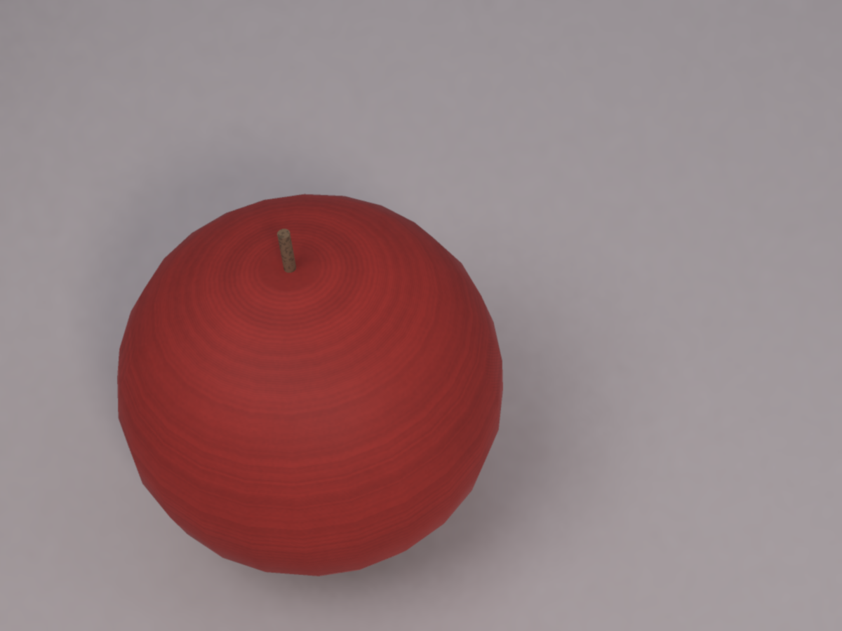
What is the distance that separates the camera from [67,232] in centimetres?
42.8

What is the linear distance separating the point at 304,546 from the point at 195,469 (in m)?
0.03

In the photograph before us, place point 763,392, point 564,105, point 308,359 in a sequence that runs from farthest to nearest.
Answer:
1. point 564,105
2. point 763,392
3. point 308,359

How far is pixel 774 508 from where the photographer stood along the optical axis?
0.36 metres

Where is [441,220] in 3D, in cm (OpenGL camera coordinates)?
(0.6, 2.6, -42.3)

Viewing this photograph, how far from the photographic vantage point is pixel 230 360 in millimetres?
305

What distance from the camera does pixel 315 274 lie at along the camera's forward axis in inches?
12.25

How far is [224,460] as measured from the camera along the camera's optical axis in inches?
12.05

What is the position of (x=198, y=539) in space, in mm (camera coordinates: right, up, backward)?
(-47, -47, -332)

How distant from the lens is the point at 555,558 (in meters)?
0.35

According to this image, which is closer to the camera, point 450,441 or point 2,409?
point 450,441

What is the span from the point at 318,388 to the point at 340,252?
30mm

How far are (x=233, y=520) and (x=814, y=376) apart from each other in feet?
0.50

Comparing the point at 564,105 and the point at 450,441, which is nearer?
the point at 450,441

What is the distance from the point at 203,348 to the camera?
1.009 feet

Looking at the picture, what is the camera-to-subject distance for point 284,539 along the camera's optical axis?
31.4cm

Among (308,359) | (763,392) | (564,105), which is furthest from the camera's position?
(564,105)

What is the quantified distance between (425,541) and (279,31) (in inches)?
7.27

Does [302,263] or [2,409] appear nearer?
[302,263]

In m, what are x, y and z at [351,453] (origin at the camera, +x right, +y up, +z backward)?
(-0.013, -0.027, -0.304)

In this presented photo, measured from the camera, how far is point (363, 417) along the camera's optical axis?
0.30 meters

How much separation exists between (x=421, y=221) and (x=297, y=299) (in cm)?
11.9
